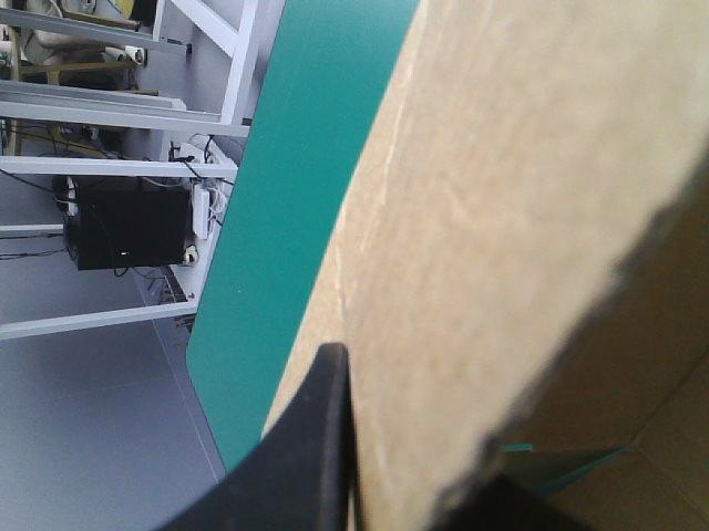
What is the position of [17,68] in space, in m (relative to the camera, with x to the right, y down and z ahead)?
(-1.792, -0.920, 2.980)

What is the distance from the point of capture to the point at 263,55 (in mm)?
2318

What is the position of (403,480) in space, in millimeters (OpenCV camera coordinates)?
(7, 30, 68)

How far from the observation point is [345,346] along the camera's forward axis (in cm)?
11.2

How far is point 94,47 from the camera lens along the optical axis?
326.0 cm

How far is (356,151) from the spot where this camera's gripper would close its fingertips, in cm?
31.5

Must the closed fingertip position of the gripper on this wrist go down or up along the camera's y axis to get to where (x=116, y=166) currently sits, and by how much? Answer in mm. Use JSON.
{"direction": "up", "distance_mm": 296}

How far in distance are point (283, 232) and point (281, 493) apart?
45.4cm

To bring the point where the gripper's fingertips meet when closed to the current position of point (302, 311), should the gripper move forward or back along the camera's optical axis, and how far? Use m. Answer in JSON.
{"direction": "forward", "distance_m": 0.366}

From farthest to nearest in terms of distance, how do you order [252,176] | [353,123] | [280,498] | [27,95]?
[27,95] > [252,176] > [353,123] > [280,498]

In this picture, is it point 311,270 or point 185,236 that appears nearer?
point 311,270

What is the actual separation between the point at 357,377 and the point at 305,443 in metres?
0.027

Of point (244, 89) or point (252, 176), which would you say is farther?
point (244, 89)

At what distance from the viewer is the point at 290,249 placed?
0.503 meters

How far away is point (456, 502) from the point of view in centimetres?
6.2

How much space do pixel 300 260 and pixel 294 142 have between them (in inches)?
4.25

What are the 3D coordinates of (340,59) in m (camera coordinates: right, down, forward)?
(-0.008, -0.142, 0.435)

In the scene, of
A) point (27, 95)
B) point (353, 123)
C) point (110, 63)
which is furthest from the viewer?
point (110, 63)

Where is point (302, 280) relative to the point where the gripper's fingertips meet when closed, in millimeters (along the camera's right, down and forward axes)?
(-44, 6, 366)

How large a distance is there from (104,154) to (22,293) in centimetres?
121.1

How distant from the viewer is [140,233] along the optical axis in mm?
2302

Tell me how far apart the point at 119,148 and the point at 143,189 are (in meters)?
1.445

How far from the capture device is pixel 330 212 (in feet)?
1.474

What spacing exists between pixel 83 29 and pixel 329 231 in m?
3.050

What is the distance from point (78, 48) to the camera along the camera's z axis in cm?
320.7

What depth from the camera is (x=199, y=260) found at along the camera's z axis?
2.421 metres

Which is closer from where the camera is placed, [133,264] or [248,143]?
[248,143]
